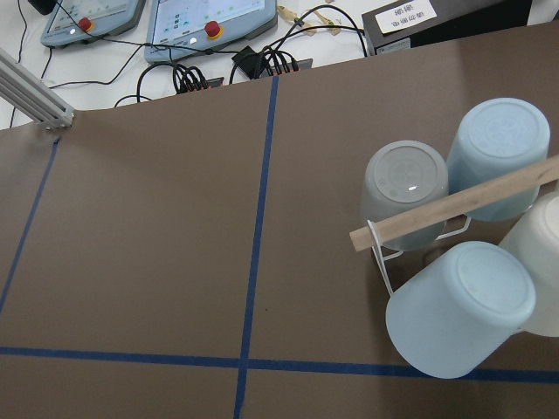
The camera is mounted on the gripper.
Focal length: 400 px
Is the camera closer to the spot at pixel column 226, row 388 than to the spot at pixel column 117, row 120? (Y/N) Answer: Y
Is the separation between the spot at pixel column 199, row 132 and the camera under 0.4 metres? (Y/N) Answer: N
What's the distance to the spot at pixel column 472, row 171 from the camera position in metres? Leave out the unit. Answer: 0.289
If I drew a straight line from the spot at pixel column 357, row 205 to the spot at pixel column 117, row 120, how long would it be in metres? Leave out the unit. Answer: 0.439
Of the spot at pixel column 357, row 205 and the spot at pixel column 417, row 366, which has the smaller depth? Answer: spot at pixel column 417, row 366
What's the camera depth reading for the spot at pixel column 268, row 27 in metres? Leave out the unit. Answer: 0.789
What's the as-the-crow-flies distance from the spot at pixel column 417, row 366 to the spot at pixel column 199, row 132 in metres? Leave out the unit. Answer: 0.440
